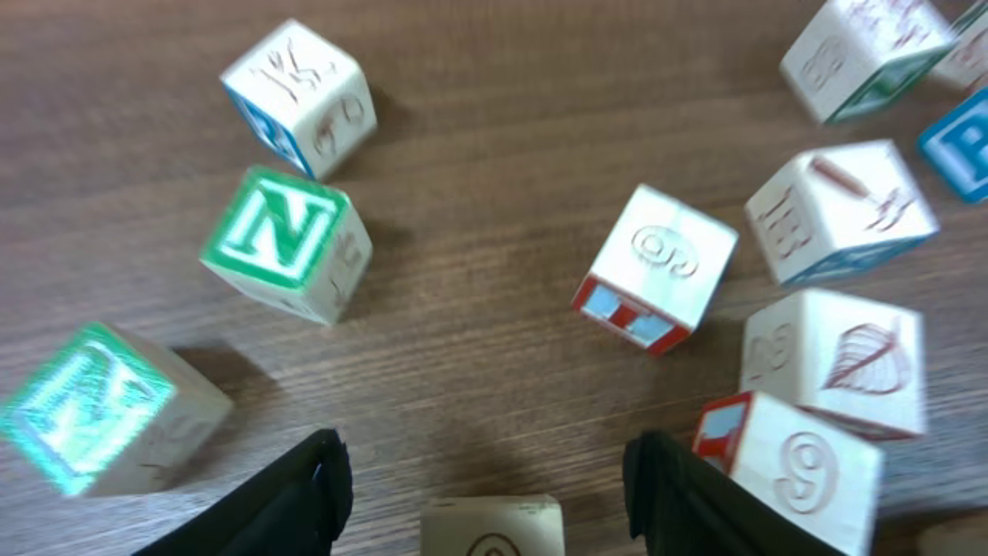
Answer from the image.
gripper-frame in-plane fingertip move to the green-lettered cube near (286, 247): Left by 2.0 inches, up by 0.9 inches
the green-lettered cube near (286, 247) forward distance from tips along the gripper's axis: 1.8 inches
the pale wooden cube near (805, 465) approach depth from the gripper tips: 0.4 inches
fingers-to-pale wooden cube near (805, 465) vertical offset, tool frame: Down by 0.5 inches
